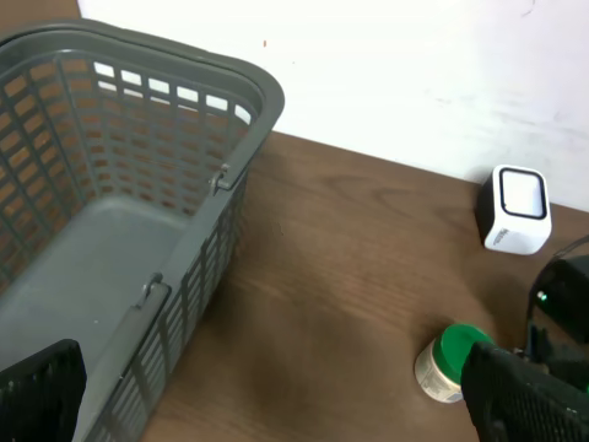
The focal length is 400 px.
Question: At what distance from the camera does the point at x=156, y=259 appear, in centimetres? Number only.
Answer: 54.9

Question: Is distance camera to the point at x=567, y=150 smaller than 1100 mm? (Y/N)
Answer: Y.

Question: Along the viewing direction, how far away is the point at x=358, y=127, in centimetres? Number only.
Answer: 73.6

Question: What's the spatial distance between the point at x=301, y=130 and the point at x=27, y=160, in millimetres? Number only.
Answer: 472

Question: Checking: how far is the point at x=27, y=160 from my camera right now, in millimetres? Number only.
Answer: 445

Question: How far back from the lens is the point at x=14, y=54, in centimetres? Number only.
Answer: 39.2

